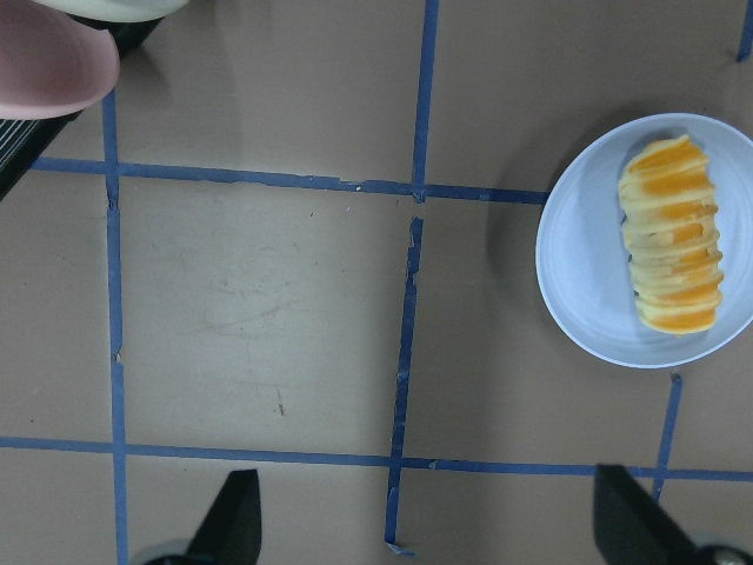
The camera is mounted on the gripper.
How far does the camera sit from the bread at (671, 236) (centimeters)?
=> 40.2cm
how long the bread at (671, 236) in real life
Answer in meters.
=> 0.148m
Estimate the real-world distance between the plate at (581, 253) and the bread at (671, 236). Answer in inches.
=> 2.6in
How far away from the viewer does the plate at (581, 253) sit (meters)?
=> 0.445m
